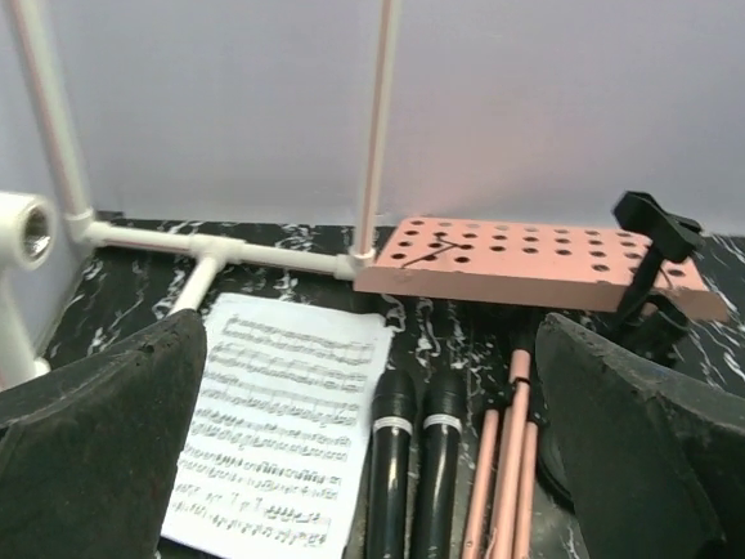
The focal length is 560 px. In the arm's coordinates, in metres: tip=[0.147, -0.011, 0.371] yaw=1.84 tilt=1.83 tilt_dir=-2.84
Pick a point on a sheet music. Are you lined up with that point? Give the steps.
Sheet music: at (269, 468)
Where the gripper would land if it went straight down: below the image
Gap right in the image ≈ -0.053 m
Gap up in the image ≈ 0.190 m
Image right, in the arm's axes = (cos(yaw), sin(yaw)) = (cos(1.84), sin(1.84)) = (-0.266, 0.964)
Image up, in the arm's axes = (-sin(yaw), cos(yaw)) = (-0.964, -0.266)
Move = gap right × image right + gap up × image up = -0.053 × (-0.266, 0.964) + 0.190 × (-0.964, -0.266) = (-0.169, -0.102) m
Target = tip + move = (0.147, -0.011) + (-0.169, -0.102) = (-0.022, -0.113) m
Distance to move = √((-0.169)² + (-0.102)²) = 0.197 m
Lined up (within 0.02 m)? 0.197 ≥ 0.02, so no
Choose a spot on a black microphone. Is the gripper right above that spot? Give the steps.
Black microphone: at (394, 394)
Where the gripper would land if it went straight down: below the image
Gap right in the image ≈ 0.057 m
Gap up in the image ≈ 0.253 m
Image right, in the arm's axes = (cos(yaw), sin(yaw)) = (cos(1.84), sin(1.84)) = (-0.266, 0.964)
Image up, in the arm's axes = (-sin(yaw), cos(yaw)) = (-0.964, -0.266)
Move = gap right × image right + gap up × image up = 0.057 × (-0.266, 0.964) + 0.253 × (-0.964, -0.266) = (-0.259, -0.012) m
Target = tip + move = (0.147, -0.011) + (-0.259, -0.012) = (-0.112, -0.023) m
Distance to move = √((-0.259)² + (-0.012)²) = 0.259 m
Lined up (within 0.02 m)? 0.259 ≥ 0.02, so no
